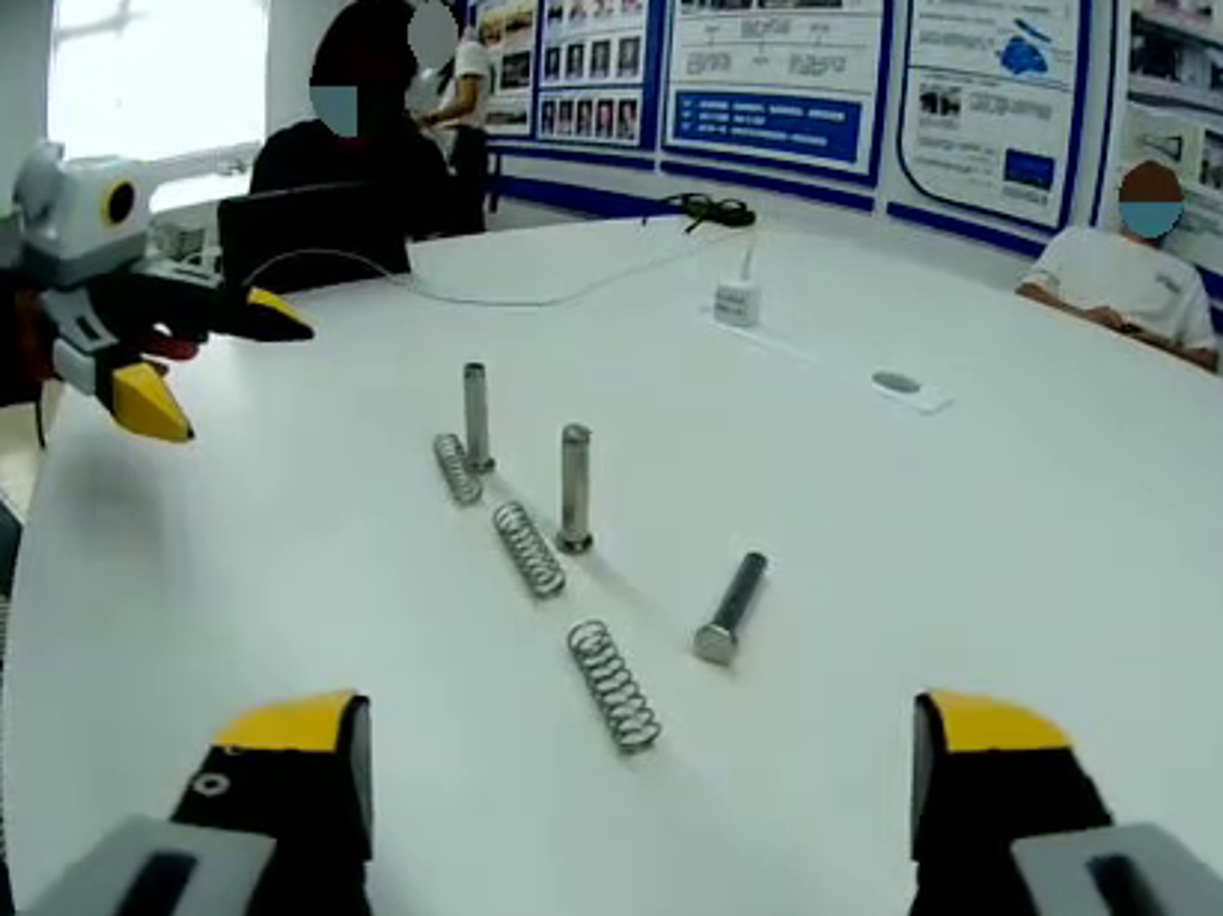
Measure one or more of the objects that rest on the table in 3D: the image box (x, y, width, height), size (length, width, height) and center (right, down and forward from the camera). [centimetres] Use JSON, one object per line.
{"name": "silver metal pin", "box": [693, 553, 75, 113], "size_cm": [4.9, 1.5, 1.8], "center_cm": [4.6, 6.0, 23.5]}

